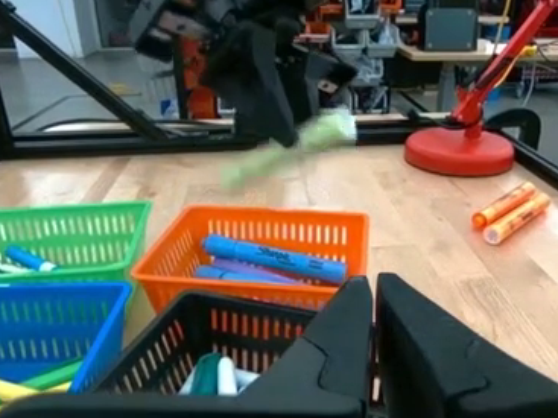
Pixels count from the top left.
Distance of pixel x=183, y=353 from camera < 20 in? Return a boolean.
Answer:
True
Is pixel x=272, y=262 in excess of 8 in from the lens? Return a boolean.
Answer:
True
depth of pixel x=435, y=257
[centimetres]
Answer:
44.3 cm.
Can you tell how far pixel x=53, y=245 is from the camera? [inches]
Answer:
16.9 in.
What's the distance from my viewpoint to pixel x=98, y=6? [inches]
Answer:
181.0 in.
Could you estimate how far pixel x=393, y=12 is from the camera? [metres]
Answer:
2.163 m.
